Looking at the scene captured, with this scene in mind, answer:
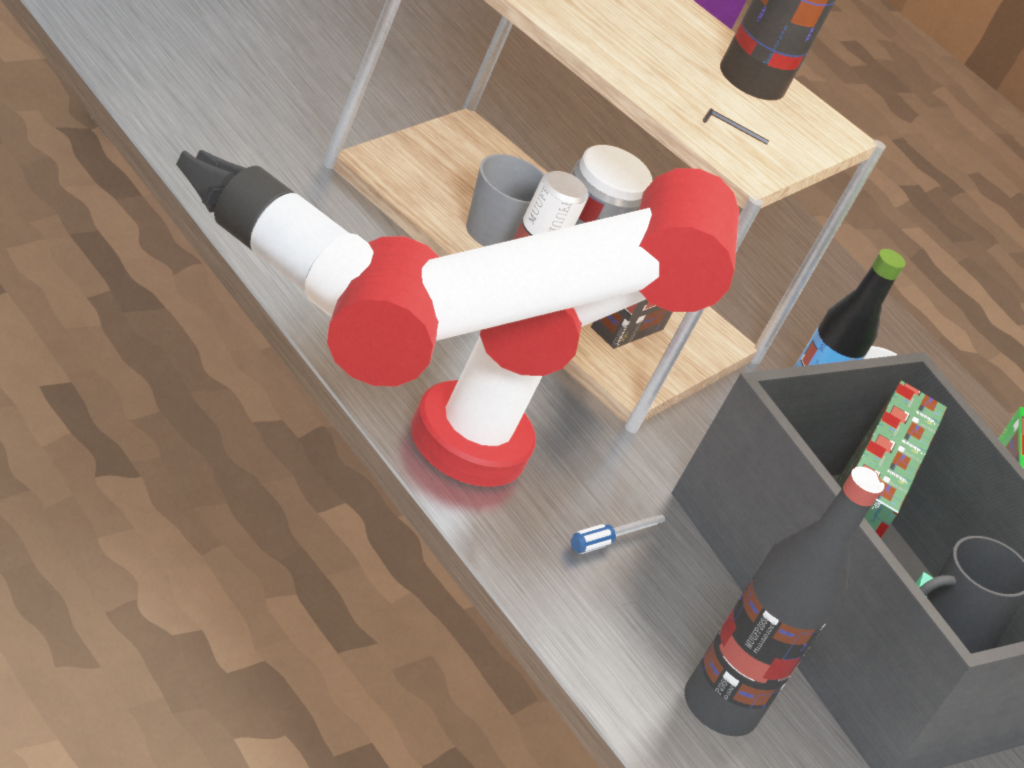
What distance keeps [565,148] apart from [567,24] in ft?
1.434

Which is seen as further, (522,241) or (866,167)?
(866,167)

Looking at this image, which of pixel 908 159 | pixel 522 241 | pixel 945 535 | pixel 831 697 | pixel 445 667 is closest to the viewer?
pixel 522 241

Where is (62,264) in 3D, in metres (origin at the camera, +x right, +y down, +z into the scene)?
(-0.639, -0.170, 3.137)

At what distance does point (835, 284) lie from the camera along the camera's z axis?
2684 mm

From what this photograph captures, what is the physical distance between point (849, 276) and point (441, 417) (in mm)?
750

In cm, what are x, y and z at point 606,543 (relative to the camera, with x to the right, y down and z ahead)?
(9.2, 15.5, 214.7)

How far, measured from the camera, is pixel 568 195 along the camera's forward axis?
91.50 inches

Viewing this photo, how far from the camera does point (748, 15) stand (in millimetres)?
2266

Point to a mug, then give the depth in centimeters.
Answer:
[978, 590], 205.4 centimeters

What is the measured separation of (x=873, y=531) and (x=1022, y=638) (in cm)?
27.7

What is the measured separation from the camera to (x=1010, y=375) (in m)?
3.856

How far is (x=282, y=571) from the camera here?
2.845 m

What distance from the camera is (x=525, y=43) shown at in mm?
2843

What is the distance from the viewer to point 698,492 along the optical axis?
223.0cm

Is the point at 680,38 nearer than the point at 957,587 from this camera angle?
No

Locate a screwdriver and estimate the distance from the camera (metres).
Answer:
(607, 534), 2.147 metres

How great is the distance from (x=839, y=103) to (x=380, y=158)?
2.070 meters

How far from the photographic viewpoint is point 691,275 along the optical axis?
198.6 cm
